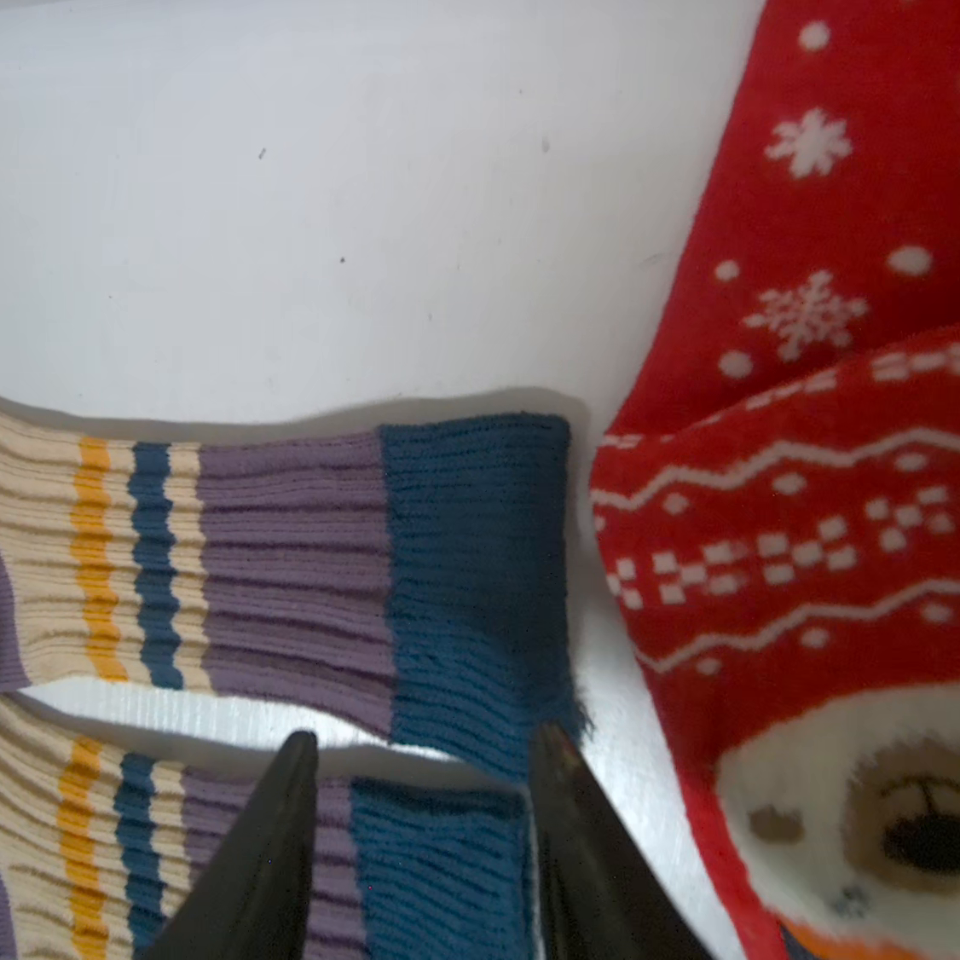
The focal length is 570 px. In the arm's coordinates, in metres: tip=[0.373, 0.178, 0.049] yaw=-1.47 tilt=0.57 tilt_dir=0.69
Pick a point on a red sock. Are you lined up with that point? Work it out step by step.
Red sock: pixel (870, 539)
Spot straight below the gripper: (460, 687)
Error right in the picture ~ 0.071 m
Error up in the picture ~ 0.037 m
Picture right, in the arm's axes = (cos(yaw), sin(yaw)) = (cos(-1.47), sin(-1.47)) = (0.101, -0.995)
Picture up, in the arm's axes = (-sin(yaw), cos(yaw)) = (0.995, 0.101)
Move = error right * picture right + error up * picture up = 0.071 * (0.101, -0.995) + 0.037 * (0.995, 0.101) = (0.044, -0.067) m
Goal = tip + move = (0.373, 0.178) + (0.044, -0.067) = (0.417, 0.111) m
Distance to move = sqrt(0.044**2 + (-0.067)**2) = 0.080 m
Lined up (within 0.02 m)? 0.080 >= 0.02, so no
